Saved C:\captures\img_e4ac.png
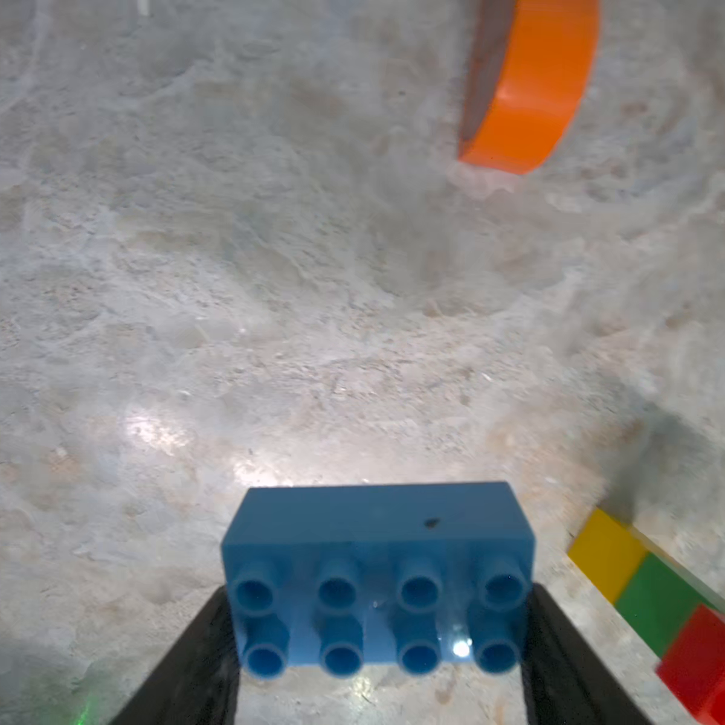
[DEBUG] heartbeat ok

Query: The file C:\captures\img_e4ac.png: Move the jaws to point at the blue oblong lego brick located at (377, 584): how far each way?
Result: Left: 0.1 centimeters; up: 1.5 centimeters
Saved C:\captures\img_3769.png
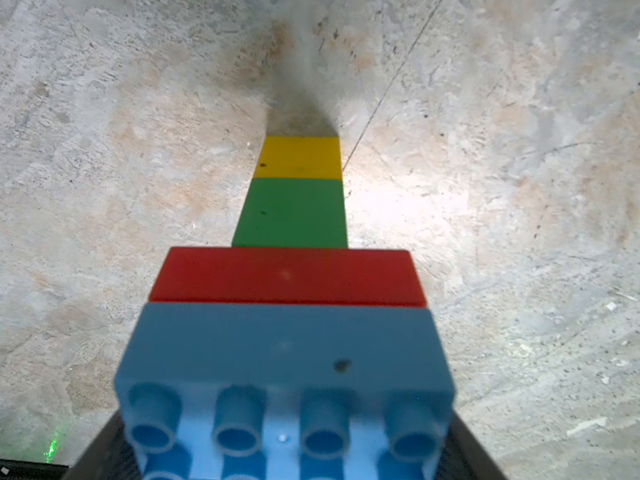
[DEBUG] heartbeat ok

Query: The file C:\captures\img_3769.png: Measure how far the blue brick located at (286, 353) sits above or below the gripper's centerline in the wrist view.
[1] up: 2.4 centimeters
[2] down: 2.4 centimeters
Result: 1
